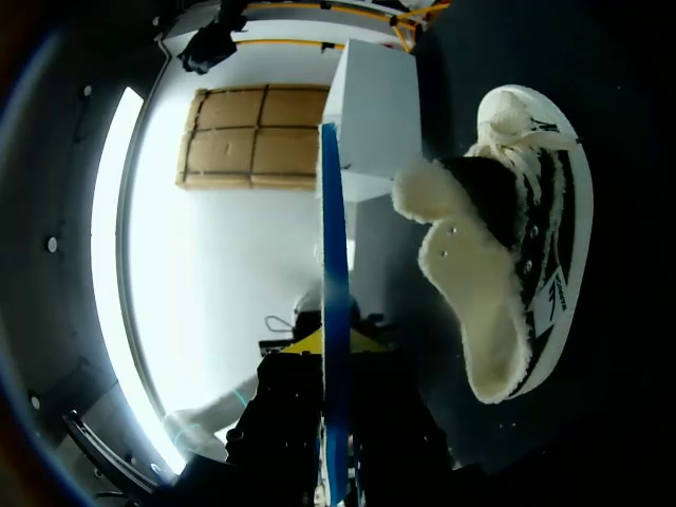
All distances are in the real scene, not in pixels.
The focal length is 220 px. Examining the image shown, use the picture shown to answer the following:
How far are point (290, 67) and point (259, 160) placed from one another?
89.1cm

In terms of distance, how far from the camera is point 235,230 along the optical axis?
4.649 ft

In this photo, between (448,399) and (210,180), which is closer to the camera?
(448,399)

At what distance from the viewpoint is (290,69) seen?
131.8cm

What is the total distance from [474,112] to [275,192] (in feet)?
4.576

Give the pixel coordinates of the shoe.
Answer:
[496,275]

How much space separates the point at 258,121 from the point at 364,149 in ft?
4.400

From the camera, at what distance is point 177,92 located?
48.31 inches

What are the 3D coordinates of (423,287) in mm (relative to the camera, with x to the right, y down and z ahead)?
(129, 57, 321)

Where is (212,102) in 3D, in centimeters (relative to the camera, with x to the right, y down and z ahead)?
(-94.2, -110.9, 121.2)

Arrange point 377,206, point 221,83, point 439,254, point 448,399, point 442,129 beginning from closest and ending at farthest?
point 439,254 → point 448,399 → point 442,129 → point 377,206 → point 221,83

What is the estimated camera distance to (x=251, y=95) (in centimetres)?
125.3

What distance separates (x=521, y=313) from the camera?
0.078 meters

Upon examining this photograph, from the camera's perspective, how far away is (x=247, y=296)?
1.462 meters

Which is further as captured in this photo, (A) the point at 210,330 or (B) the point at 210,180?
(A) the point at 210,330

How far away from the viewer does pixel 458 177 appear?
0.268ft

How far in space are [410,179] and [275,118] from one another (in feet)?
5.037

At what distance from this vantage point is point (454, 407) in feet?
0.653
